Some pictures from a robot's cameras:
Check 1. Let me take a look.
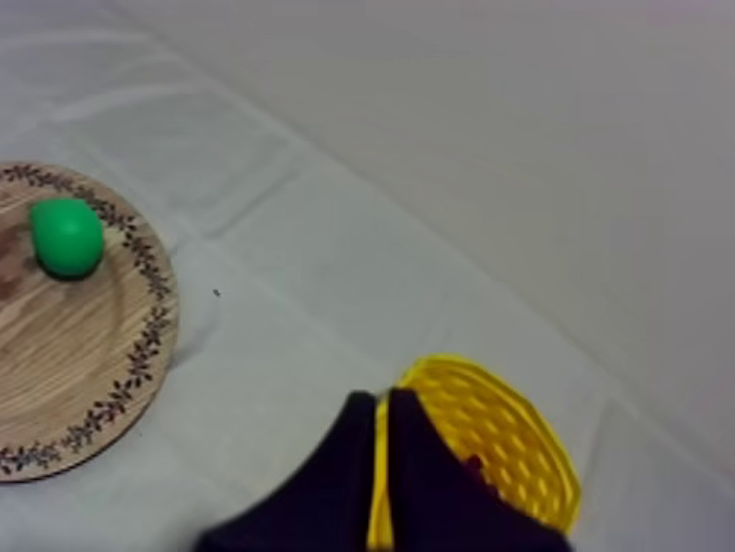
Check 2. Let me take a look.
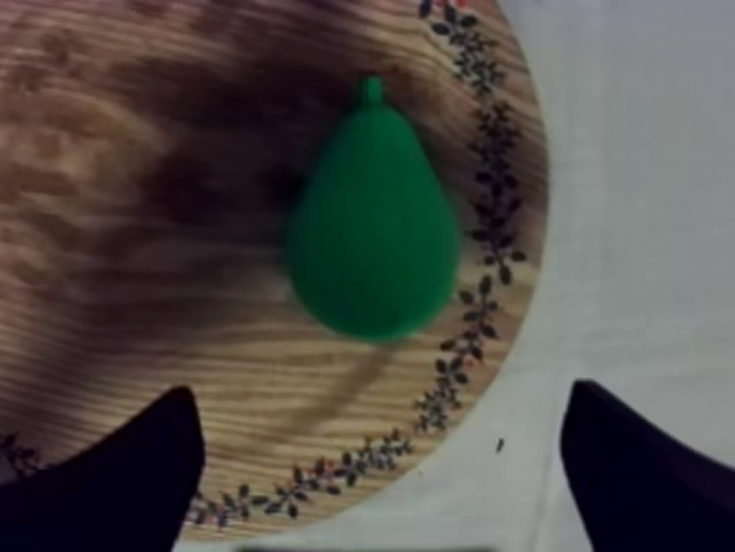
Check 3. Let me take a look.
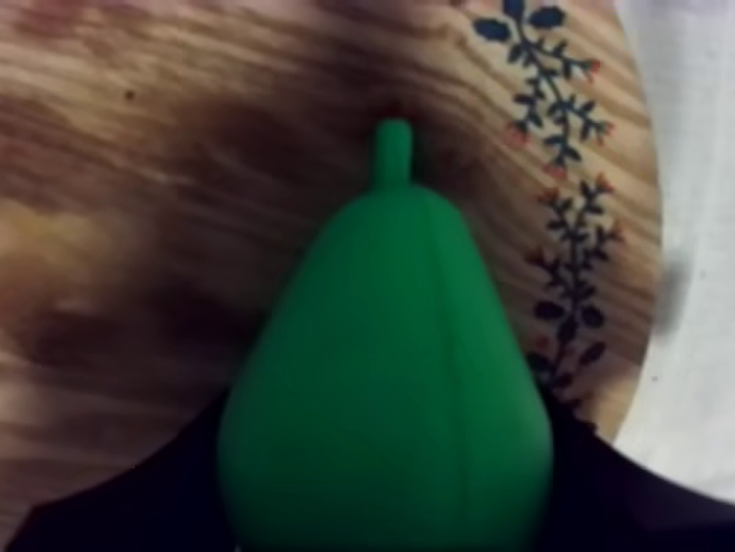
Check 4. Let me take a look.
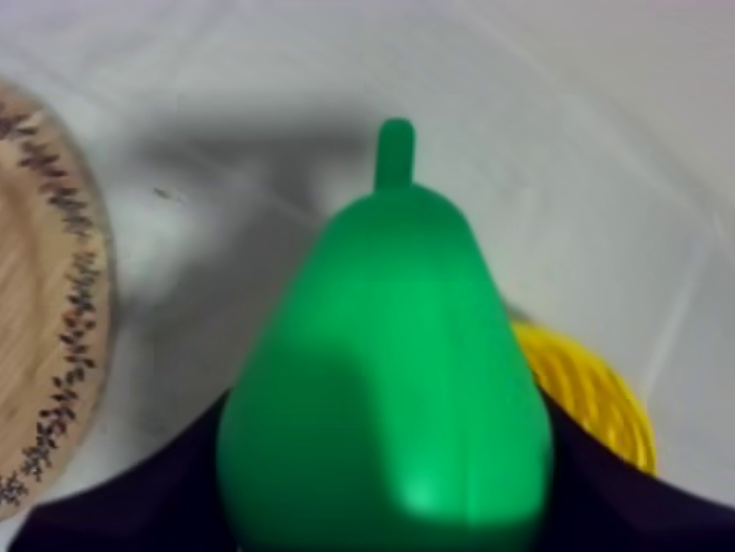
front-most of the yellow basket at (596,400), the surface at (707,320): yellow basket at (596,400)
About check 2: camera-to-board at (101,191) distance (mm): 204
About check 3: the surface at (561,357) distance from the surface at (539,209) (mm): 37
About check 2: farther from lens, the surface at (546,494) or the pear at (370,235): surface at (546,494)
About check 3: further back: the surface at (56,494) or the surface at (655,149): surface at (56,494)
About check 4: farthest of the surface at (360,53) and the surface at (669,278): surface at (669,278)
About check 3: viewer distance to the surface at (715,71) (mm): 111
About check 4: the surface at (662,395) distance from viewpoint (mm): 426
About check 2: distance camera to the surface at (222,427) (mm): 241
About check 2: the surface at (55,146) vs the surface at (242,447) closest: surface at (55,146)
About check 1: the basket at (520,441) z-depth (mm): 444
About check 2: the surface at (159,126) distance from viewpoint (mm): 201
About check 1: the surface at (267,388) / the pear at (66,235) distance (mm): 207
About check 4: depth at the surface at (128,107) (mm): 326
